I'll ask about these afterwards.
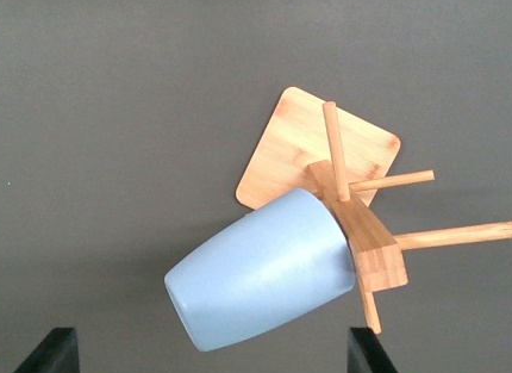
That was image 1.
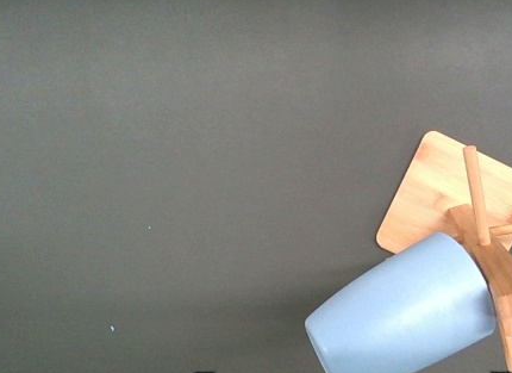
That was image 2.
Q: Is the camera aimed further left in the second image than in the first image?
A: yes
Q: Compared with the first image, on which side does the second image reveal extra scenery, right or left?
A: left
